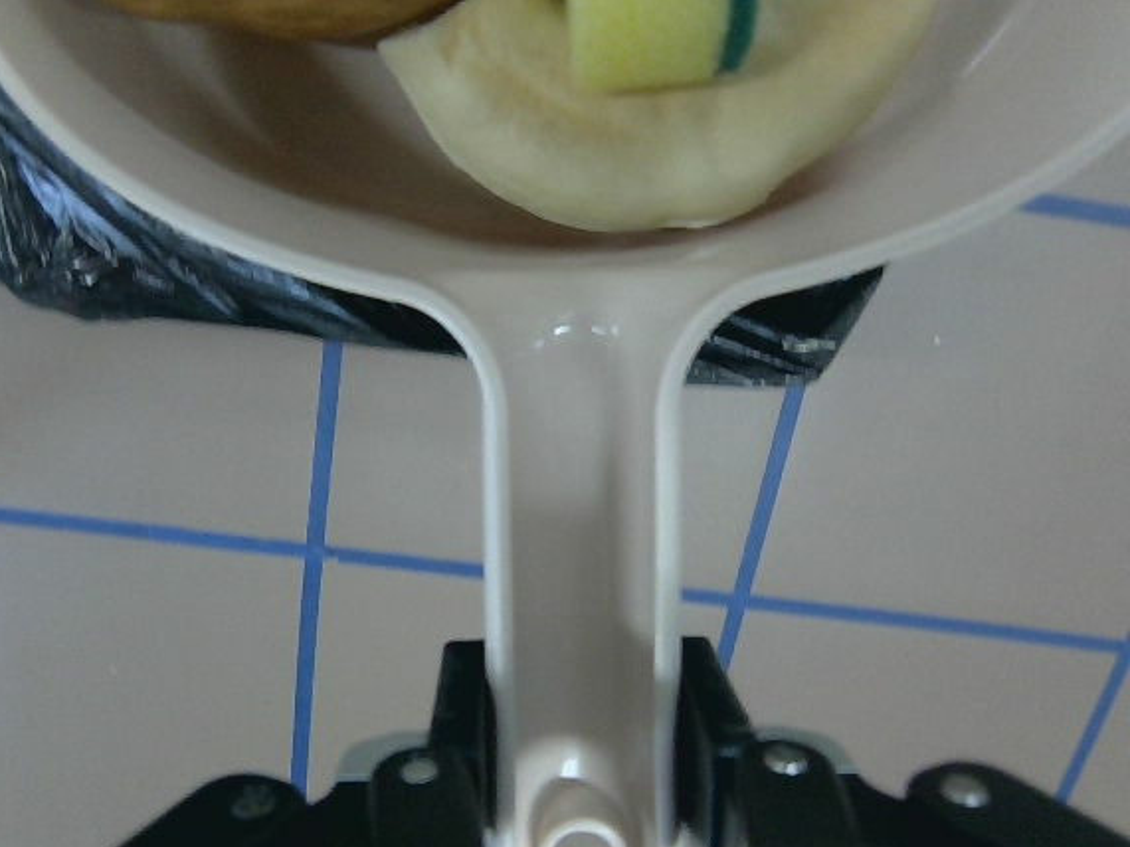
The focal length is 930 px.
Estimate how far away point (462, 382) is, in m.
0.447
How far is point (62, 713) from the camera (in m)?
0.512
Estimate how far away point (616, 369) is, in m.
0.158
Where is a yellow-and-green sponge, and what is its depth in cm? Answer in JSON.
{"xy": [656, 34], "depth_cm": 17.8}
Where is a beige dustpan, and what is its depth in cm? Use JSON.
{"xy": [580, 493], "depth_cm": 15.8}
